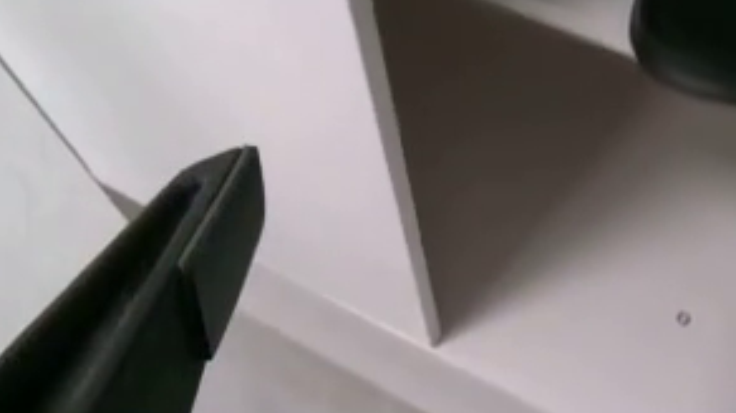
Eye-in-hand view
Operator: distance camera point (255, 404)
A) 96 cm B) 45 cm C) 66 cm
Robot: C
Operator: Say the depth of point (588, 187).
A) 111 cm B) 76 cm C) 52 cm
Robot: C
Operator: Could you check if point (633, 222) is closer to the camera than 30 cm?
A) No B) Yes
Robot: A
